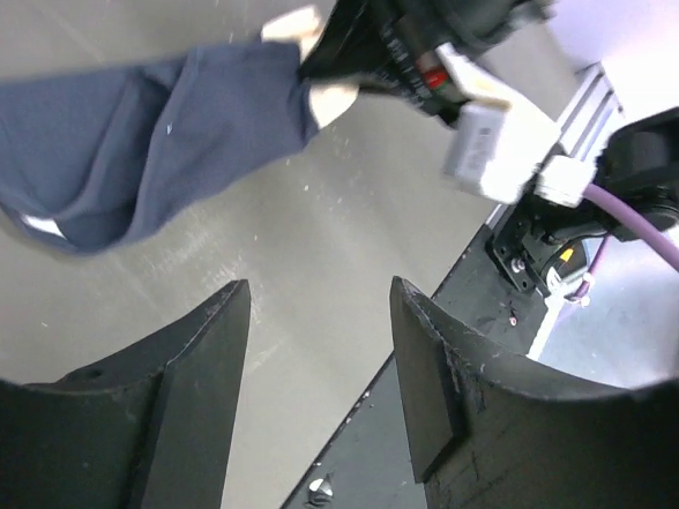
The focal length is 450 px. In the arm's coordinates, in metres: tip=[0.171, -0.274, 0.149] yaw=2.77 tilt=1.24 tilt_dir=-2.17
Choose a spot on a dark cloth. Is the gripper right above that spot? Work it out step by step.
Dark cloth: pixel (103, 154)
Spot straight below the gripper: (195, 325)
Gap right in the image ≈ -0.062 m
Gap up in the image ≈ 0.087 m
Image right, in the arm's axes = (cos(yaw), sin(yaw)) = (cos(2.77), sin(2.77)) = (-0.932, 0.363)
Image up, in the arm's axes = (-sin(yaw), cos(yaw)) = (-0.363, -0.932)
Move = gap right × image right + gap up × image up = -0.062 × (-0.932, 0.363) + 0.087 × (-0.363, -0.932) = (0.026, -0.104) m
Goal = tip + move = (0.171, -0.274) + (0.026, -0.104) = (0.197, -0.378) m
Length of the move = √(0.026² + (-0.104)²) = 0.107 m
Lined up (within 0.02 m)? 0.107 ≥ 0.02, so no
